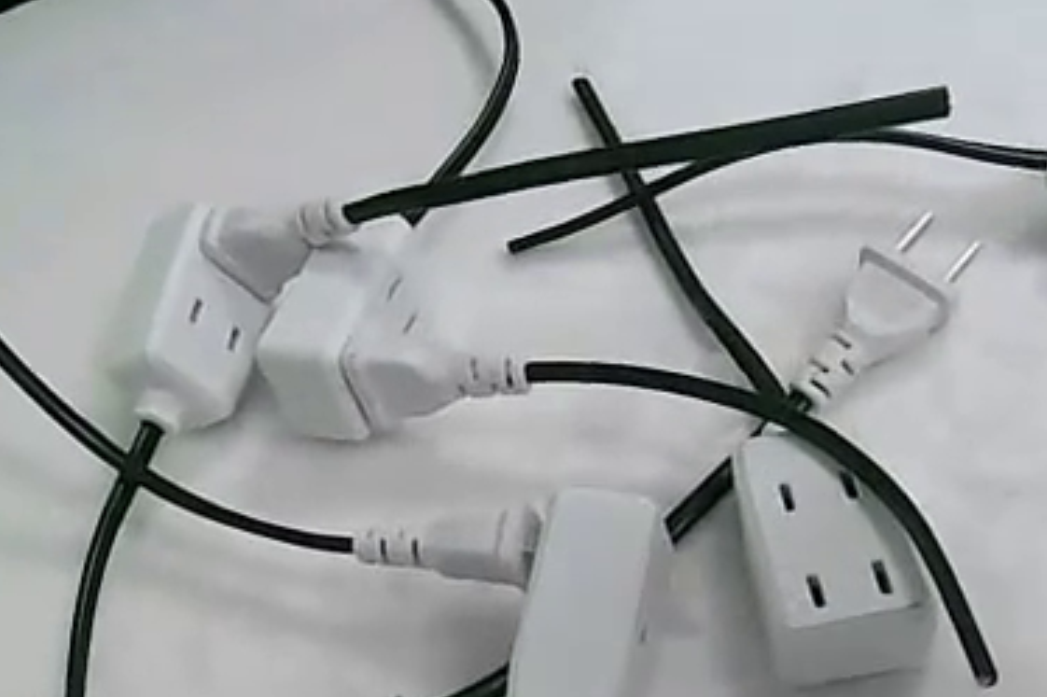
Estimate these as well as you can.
Length of the white socket seen at (830,564) (longest side)?
(A) 84 mm
(B) 23 mm
(C) 44 mm
C
How broad is the white socket seen at (830,564)?
(A) 49 mm
(B) 28 mm
B
